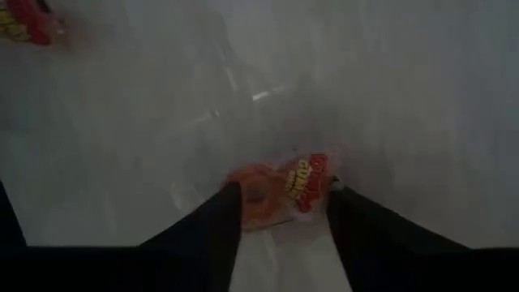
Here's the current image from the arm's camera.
How far must the end effector travel sideways and vertically to aim directly at the red-and-orange candy packet near (x=283, y=191)? Use a full sentence.

For the TCP to aim directly at the red-and-orange candy packet near (x=283, y=191), the required in-plane correction is 0.2cm to the left and 0.7cm up.

What's the camera's distance to the red-and-orange candy packet near (x=283, y=191)? Use a full sentence.

The range from the camera to the red-and-orange candy packet near (x=283, y=191) is 9.6cm.

